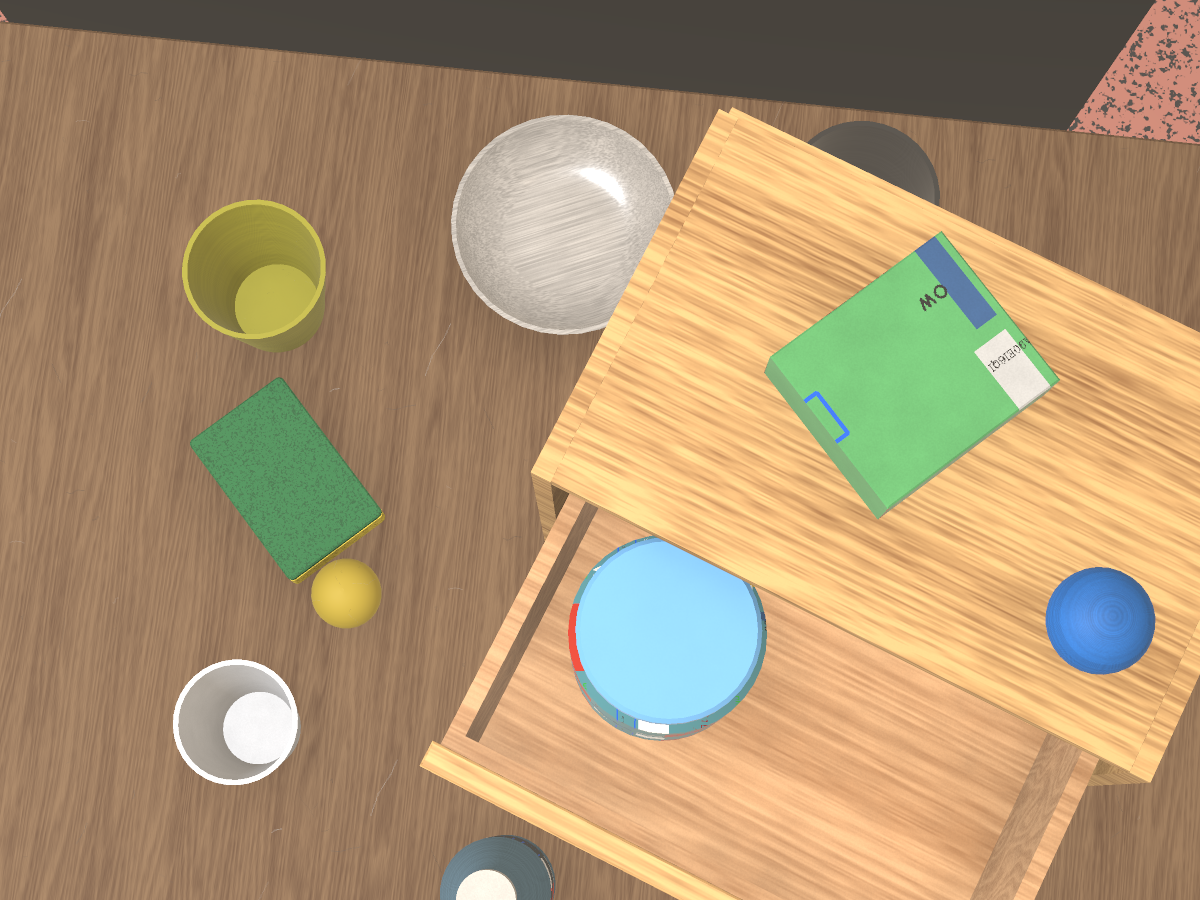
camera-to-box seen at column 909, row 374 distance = 87.2 centimeters.
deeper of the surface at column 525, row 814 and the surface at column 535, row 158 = The surface at column 535, row 158.
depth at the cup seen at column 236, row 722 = 128.8 centimeters.
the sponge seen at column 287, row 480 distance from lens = 128.9 centimeters.
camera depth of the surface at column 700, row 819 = 100.4 centimeters.
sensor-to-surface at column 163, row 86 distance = 136.2 centimeters.
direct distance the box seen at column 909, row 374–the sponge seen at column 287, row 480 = 52.9 centimeters.
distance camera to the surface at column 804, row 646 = 101.8 centimeters.
